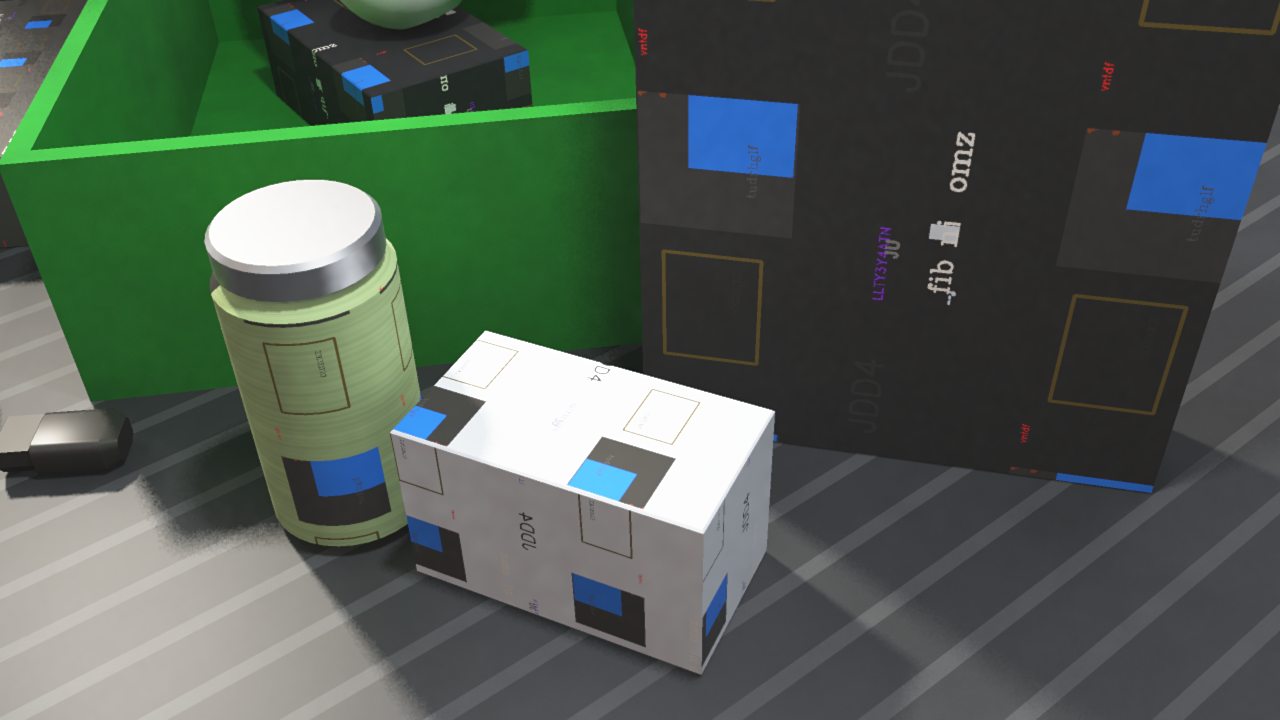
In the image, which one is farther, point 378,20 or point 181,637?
point 378,20

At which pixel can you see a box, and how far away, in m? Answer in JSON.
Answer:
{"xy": [588, 495], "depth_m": 0.391}

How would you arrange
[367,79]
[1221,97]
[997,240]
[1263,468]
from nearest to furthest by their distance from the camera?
[1221,97]
[997,240]
[1263,468]
[367,79]

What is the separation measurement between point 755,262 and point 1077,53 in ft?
0.444

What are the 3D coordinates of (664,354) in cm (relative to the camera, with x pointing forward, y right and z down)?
(49.8, 1.0, -0.2)

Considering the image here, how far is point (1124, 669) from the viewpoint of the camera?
0.418 metres

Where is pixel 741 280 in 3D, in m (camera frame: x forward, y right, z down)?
(0.467, 0.039, -0.031)

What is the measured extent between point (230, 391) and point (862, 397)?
11.05 inches

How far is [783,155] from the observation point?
1.412ft

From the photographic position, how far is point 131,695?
41.9 cm

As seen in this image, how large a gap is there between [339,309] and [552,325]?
0.541ft

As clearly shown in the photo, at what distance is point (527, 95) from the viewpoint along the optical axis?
69.9 cm

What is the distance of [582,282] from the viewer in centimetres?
54.5

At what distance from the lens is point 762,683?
417 millimetres

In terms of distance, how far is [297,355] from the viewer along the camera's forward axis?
16.03 inches

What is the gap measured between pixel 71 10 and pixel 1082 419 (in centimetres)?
65.6

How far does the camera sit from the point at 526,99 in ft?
2.296
